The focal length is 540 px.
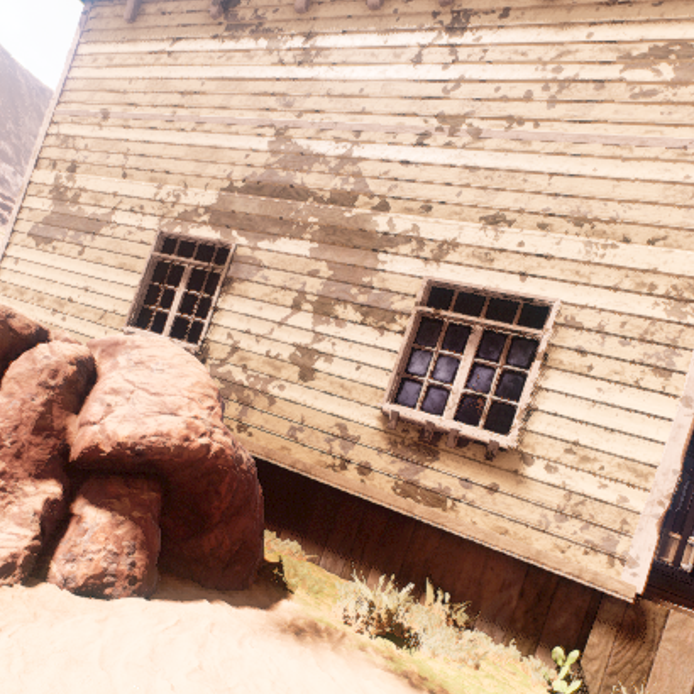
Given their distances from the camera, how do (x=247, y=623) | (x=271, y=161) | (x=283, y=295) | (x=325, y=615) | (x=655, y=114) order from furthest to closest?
(x=271, y=161) > (x=283, y=295) > (x=655, y=114) > (x=325, y=615) > (x=247, y=623)

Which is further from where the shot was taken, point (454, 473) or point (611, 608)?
point (454, 473)

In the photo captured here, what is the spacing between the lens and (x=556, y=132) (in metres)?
5.94

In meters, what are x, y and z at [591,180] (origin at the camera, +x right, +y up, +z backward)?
(2.39, 1.59, -5.68)

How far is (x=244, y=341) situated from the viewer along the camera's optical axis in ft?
22.1

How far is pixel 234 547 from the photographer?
4140mm

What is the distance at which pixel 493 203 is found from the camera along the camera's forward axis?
19.6ft

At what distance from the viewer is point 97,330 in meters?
7.77

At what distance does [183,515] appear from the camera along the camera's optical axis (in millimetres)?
4094

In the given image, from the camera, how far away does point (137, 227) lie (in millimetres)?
7988

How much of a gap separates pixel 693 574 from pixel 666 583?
4835 mm

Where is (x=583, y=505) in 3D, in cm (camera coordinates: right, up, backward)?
(213, -145, -484)

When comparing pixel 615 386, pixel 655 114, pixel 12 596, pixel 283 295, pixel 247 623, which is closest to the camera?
pixel 12 596

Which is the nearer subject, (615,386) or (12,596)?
(12,596)

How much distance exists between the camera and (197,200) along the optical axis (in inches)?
301

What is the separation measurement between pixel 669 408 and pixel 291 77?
6031 millimetres

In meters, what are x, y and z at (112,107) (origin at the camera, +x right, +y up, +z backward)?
(-3.69, 3.67, -8.88)

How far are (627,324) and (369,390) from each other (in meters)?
2.54

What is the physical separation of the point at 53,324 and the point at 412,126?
5.83 m

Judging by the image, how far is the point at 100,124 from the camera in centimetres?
888

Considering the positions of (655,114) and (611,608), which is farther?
(655,114)

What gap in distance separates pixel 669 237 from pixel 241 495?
14.7ft

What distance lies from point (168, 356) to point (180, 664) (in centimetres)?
268
